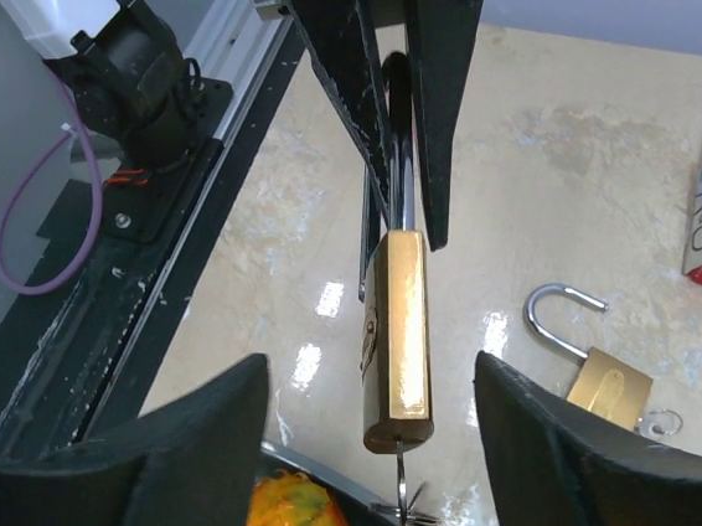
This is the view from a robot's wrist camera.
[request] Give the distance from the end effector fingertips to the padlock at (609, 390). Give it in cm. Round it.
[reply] 28 cm
